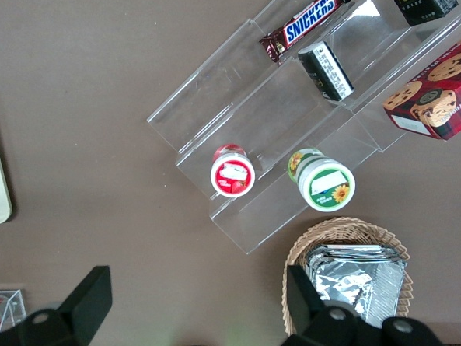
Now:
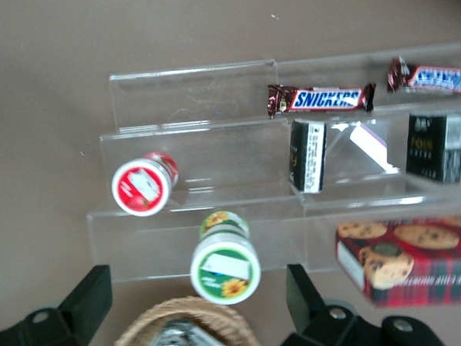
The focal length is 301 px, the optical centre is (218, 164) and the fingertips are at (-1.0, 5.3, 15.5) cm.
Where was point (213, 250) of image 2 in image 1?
[311, 179]
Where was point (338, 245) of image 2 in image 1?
[392, 117]
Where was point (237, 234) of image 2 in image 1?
[317, 159]
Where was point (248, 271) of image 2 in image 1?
[343, 176]
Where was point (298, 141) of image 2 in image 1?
[312, 68]
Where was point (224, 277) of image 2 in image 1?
[330, 190]
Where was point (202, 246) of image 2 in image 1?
[301, 182]
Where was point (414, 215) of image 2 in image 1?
[437, 55]
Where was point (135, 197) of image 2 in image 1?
[233, 184]
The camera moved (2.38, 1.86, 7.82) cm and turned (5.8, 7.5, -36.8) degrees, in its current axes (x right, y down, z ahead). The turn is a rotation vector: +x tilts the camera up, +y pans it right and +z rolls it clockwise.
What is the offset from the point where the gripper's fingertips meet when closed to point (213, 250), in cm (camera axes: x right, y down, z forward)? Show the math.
Same point in image 1: (311, 179)
Lens distortion: small
With the camera's turn undone = (311, 179) rotated by (-5.8, -7.5, 36.8) degrees = (237, 247)
Shift in x = 237 − 213 = 24 px
Pixels from centre = 237 − 218 = 19 px
Depth = (focal length × move right − pixels from centre × move ahead) / shift = (301 × 2.38 − 19 × 7.82) / 24 = (716.38 − 148.58) / 24 = 567.8 / 24 = 23.7 cm
Right of the camera = (x − centre x) × depth / focal length = (213 − 218) × 23.7 / 301 = -0.4 cm
Down from the camera = (y − centre y) × depth / focal length = (250 − 164) × 23.7 / 301 = 6.8 cm
From the fingertips = (right, down, depth) − fingertips = (-0.4, 6.8, 23.7) − (-1.0, 5.3, 15.5) = (0.6, 1.5, 8.2) cm
Between the fingers? no
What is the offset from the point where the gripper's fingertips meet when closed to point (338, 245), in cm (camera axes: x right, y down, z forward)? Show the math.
Same point in image 1: (392, 117)
Lens distortion: small
With the camera's turn undone = (392, 117) rotated by (-5.8, -7.5, 36.8) degrees = (331, 243)
Shift in x = 331 − 338 = -7 px, too small to triangulate
Depth by eye ≈ 30.5 cm
Right of the camera = (x − centre x) × depth / focal length = (338 − 218) × 30.5 / 301 = 12.2 cm
Down from the camera = (y − centre y) × depth / focal length = (245 − 164) × 30.5 / 301 = 8.2 cm
From the fingertips = (right, down, depth) − fingertips = (12.2, 8.2, 30.5) − (-1.0, 5.3, 15.5) = (13.2, 2.9, 15.0) cm
Between the fingers? no
